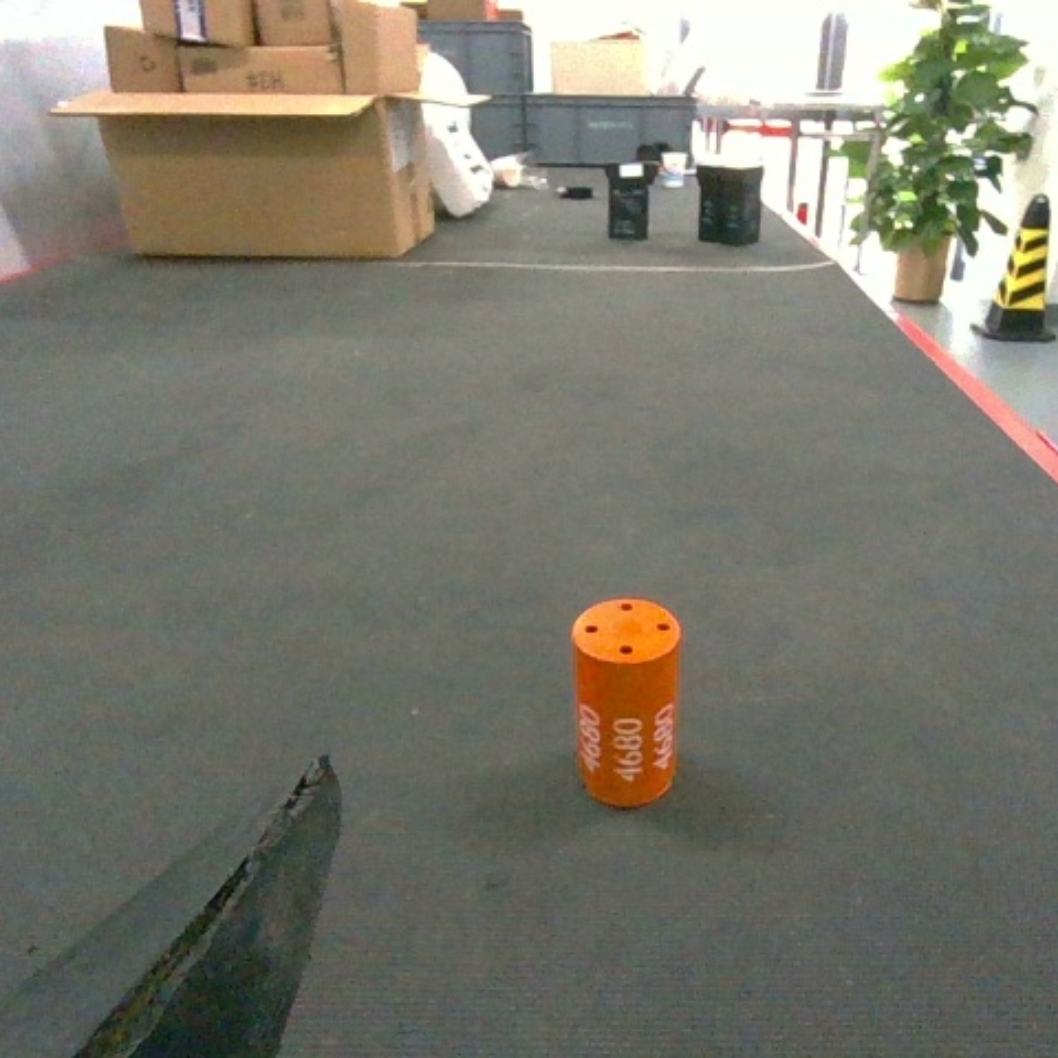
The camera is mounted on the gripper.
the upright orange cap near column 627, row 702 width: 0.041 m
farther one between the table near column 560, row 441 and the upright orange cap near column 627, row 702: the table
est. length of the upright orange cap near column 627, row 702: 0.088 m
